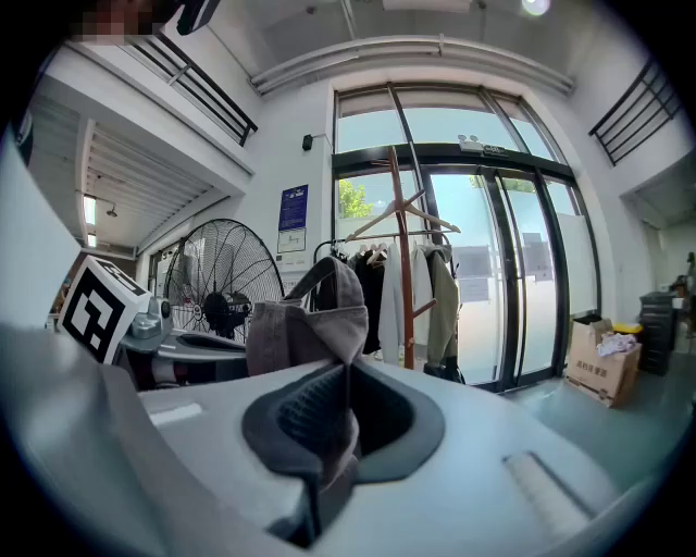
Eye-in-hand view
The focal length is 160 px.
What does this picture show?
A fisheye view from a gripper holding a grey fabric item in a bright, high-ceilinged room, with a large fan, a clothes rack and tall glass doors behind it.

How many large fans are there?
Just one.

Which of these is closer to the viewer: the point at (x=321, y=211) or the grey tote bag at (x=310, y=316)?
the grey tote bag at (x=310, y=316)

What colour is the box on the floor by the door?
The box on the floor is brown.

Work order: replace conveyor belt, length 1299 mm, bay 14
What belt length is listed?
The listed belt length is 1299 mm.

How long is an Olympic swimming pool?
50 metres.

